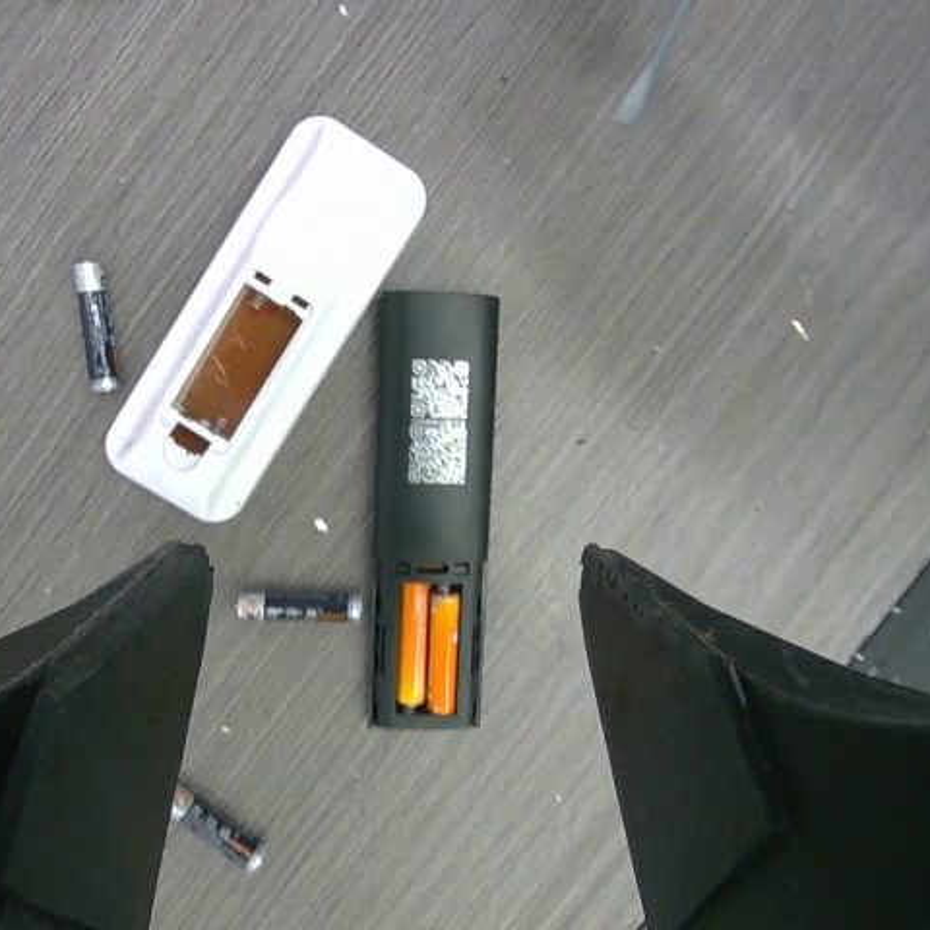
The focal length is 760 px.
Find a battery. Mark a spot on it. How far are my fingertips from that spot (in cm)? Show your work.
Where the fingertips would meet: at (395, 562), depth ≈ 14.9 cm
Battery: at (90, 279), depth ≈ 24.3 cm
Forward = object depth - fingertip depth = 24.3 - 14.9 = 9.4 cm
Right of the fingertips ≈ -10.0 cm
Down from the fingertips ≈ -7.9 cm
Distance = √(forward² + right² + down²) = √(9.4² + (-10.0)² + (-7.9)²) = 15.8 cm
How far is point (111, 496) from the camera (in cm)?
25.8
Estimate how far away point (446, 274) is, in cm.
26.1
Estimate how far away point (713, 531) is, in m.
0.277
